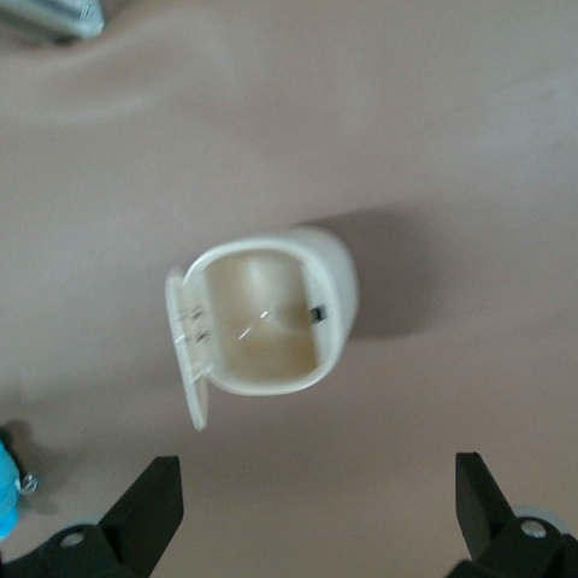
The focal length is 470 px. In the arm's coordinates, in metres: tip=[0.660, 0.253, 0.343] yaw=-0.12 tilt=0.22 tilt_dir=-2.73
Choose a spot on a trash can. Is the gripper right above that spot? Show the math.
Trash can: at (278, 317)
Going straight down, the gripper lands at: (405, 262)
Error right in the image ~ -0.133 m
Error up in the image ~ -0.056 m
Image right, in the arm's axes = (cos(yaw), sin(yaw)) = (cos(-0.12), sin(-0.12)) = (0.993, -0.120)
Image up, in the arm's axes = (-sin(yaw), cos(yaw)) = (0.120, 0.993)
Move = error right * image right + error up * image up = -0.133 * (0.993, -0.120) + (-0.056) * (0.120, 0.993) = (-0.139, -0.040) m
Goal = tip + move = (0.660, 0.253) + (-0.139, -0.040) = (0.521, 0.213) m
Length of the move = sqrt((-0.139)**2 + (-0.040)**2) = 0.145 m
Lined up (within 0.02 m)? 0.145 >= 0.02, so no
